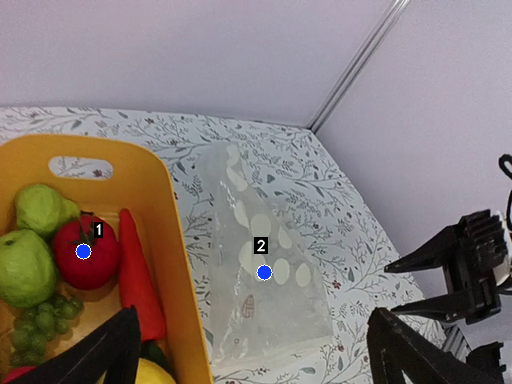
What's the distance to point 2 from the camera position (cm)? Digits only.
39.5

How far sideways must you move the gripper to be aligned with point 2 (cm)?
right: 1.5

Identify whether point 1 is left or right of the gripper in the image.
left

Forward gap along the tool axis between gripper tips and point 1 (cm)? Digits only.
11.8

